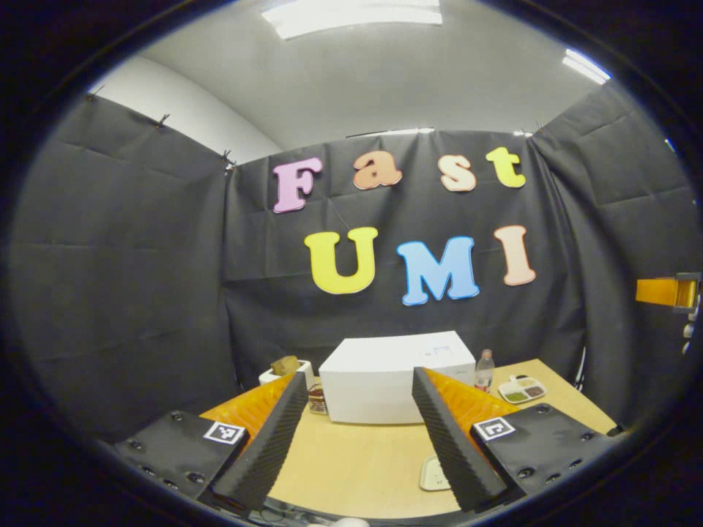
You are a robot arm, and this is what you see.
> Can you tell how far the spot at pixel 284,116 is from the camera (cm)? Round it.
Around 226 centimetres.
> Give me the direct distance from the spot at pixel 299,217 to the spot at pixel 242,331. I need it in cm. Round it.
Around 74 centimetres.
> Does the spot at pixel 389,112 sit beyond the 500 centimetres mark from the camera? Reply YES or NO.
NO
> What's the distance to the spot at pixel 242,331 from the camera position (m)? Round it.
Its depth is about 1.08 metres.
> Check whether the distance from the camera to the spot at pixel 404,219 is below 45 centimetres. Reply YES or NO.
NO
